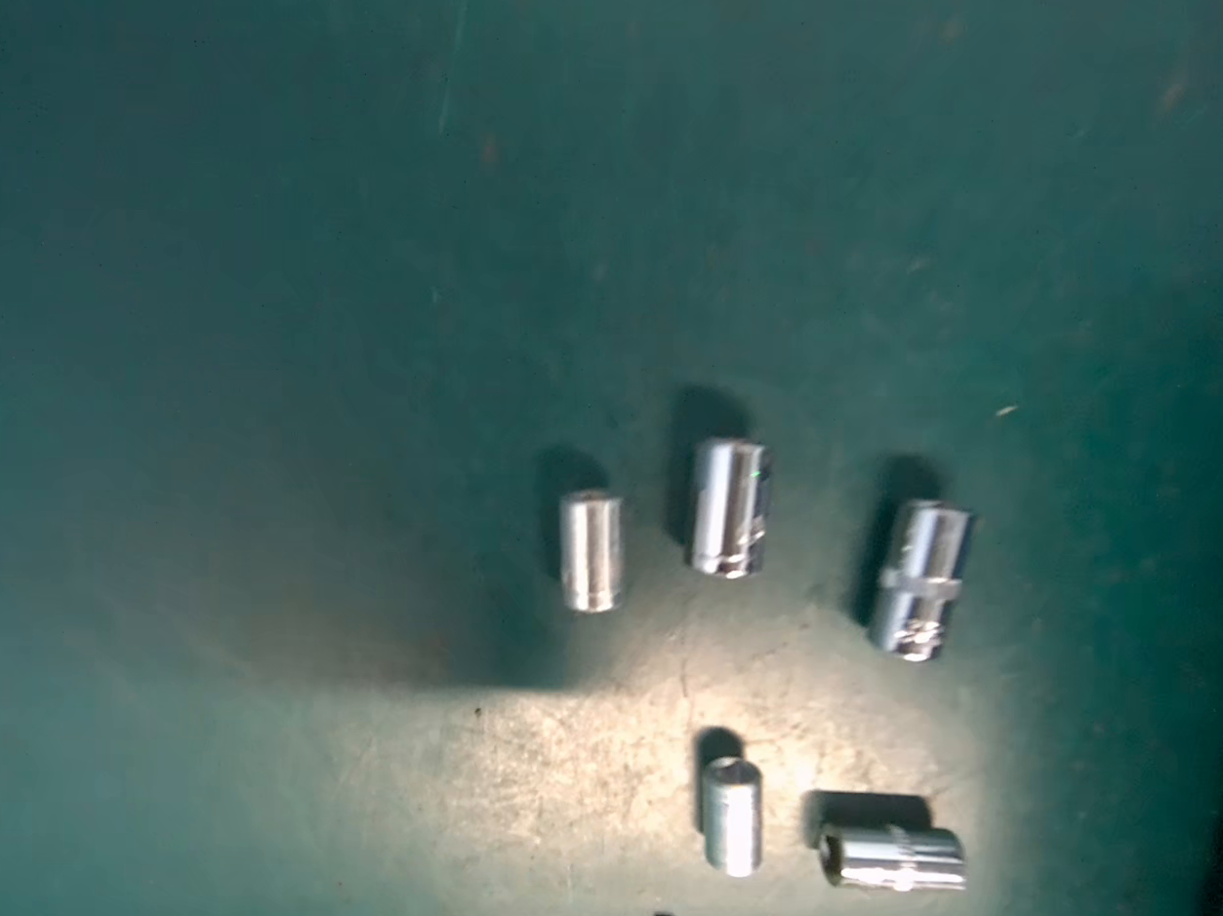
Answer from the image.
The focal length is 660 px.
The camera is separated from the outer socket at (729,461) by 10.6 centimetres.
